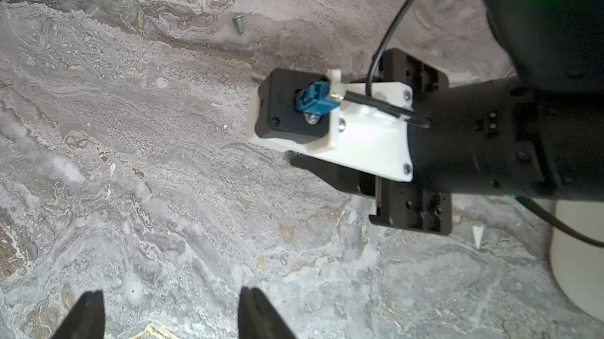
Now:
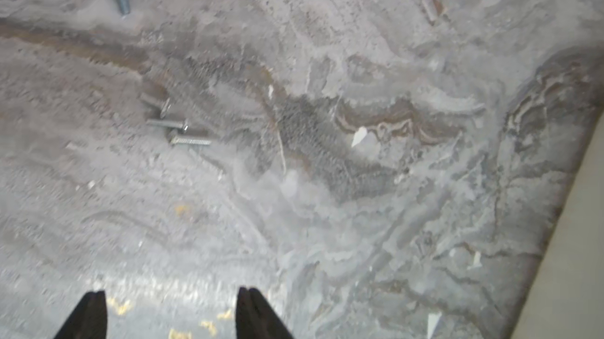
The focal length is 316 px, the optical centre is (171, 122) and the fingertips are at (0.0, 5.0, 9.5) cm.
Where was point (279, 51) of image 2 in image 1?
[330, 49]
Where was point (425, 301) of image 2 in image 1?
[467, 216]
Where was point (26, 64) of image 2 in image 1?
[188, 61]
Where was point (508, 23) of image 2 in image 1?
[482, 26]
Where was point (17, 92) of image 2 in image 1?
[184, 75]
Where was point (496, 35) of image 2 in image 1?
[475, 33]
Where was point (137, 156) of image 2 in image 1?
[251, 110]
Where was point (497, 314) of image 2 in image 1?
[534, 231]
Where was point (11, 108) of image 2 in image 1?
[180, 84]
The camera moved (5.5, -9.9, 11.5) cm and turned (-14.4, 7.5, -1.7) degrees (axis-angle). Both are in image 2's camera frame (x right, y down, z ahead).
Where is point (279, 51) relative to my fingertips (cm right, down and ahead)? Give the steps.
Same point in image 1: (330, 49)
Lens distortion: small
Corrected for the turn = (330, 49) rotated by (14.4, -7.5, 1.7) degrees = (296, -30)
Disparity in y = -30 − 51 = -81 px
Pixels from centre = -30 − 122 = -152 px
Depth = (focal length × move down − pixels from centre × move ahead) ÷ disparity = (316 × (-9.9) − (-152) × 11.5) ÷ (-81) = (-3128.4 − (-1748)) ÷ (-81) = -1380.4 ÷ (-81) = 17.0 cm
Right of the camera ≈ 5.8 cm
Down from the camera ≈ -3.6 cm
From the fingertips = (right, down, depth) − fingertips = (5.8, -3.6, 17.0) − (0.0, 5.0, 9.5) = (5.8, -8.6, 7.5) cm
Would the fingertips close on that exact spot? no
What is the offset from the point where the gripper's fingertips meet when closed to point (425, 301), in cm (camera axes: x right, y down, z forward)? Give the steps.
Same point in image 1: (467, 216)
Lens distortion: small
Corrected for the turn = (467, 216) rotated by (14.4, -7.5, 1.7) degrees = (386, 136)
Disparity in y = 136 − 301 = -165 px
Pixels from centre = 136 − 122 = 14 px
Depth = (focal length × move down − pixels from centre × move ahead) ÷ disparity = (316 × (-9.9) − 14 × 11.5) ÷ (-165) = (-3128.4 − 161) ÷ (-165) = -3289.4 ÷ (-165) = 19.9 cm
Right of the camera ≈ 16.1 cm
Down from the camera ≈ 10.6 cm
From the fingertips = (right, down, depth) − fingertips = (16.1, 10.6, 19.9) − (0.0, 5.0, 9.5) = (16.1, 5.6, 10.4) cm
Would the fingertips close on that exact spot? no
